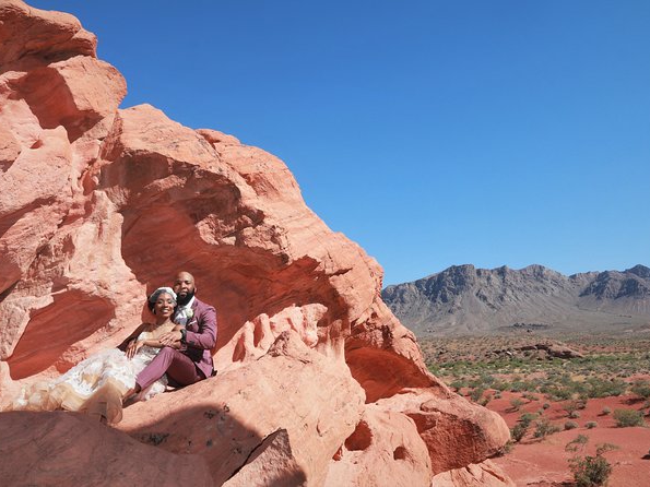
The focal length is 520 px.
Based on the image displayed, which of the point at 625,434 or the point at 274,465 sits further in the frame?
the point at 625,434

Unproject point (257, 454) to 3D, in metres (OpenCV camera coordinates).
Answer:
(-0.61, 1.89, 4.66)

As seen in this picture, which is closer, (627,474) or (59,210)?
(59,210)

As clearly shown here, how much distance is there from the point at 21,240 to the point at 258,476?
3.85 metres

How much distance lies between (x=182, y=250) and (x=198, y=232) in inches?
16.5

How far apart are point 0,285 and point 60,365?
130 cm

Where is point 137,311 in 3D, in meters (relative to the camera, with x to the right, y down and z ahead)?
(-2.53, 0.92, 6.98)

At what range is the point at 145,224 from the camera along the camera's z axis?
7.26 m

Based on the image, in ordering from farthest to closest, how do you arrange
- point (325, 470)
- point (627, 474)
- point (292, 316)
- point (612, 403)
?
point (612, 403)
point (627, 474)
point (292, 316)
point (325, 470)

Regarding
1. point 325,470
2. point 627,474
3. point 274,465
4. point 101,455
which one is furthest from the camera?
point 627,474

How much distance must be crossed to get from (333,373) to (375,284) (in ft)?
13.9

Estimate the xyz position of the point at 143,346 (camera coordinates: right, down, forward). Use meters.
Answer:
(-1.88, 1.07, 5.38)

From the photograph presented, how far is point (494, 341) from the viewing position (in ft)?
211

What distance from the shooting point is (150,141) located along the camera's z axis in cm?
718

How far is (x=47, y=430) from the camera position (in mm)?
3529

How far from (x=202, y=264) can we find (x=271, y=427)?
3.38m

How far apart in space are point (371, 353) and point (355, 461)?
137 inches

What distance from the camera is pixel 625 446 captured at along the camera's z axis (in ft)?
47.9

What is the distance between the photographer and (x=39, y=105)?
6.56 m

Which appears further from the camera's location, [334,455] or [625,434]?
[625,434]

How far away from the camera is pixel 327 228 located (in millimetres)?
9112

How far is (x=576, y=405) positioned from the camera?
21559 millimetres

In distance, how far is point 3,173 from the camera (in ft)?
18.4
